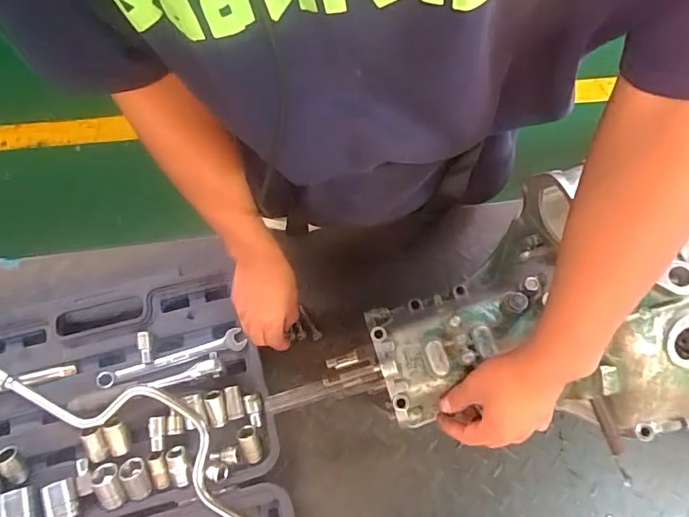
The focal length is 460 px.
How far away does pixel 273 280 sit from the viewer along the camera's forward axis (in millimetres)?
531

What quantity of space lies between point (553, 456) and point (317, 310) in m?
0.368

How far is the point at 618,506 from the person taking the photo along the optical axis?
610 mm

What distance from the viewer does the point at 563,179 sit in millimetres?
451

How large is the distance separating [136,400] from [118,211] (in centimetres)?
105.2

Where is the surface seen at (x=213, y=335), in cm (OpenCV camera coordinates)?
(-17.9, 10.5, 62.3)

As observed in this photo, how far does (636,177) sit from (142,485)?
0.595 meters

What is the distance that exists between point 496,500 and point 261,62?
0.589m

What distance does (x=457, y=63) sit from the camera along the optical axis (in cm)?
28.3

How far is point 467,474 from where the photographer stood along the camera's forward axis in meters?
0.607

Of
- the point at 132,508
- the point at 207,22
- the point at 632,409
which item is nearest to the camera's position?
the point at 207,22

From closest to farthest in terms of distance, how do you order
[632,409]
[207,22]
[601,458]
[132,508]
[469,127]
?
[207,22] < [469,127] < [632,409] < [132,508] < [601,458]

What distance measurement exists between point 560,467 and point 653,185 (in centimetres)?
47.3

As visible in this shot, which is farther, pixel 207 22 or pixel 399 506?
pixel 399 506

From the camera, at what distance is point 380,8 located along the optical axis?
25.5 cm

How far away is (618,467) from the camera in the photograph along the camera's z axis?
0.620 meters

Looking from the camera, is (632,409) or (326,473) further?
(326,473)

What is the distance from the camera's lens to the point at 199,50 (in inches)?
10.60

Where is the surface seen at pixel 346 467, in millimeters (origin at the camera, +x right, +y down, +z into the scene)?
(3, 276, 615)

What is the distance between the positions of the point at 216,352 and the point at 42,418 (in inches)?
9.83

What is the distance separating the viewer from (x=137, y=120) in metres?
0.403

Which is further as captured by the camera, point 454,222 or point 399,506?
point 454,222

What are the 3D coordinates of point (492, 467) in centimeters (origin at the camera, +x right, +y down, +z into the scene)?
(19.3, 27.2, 61.2)
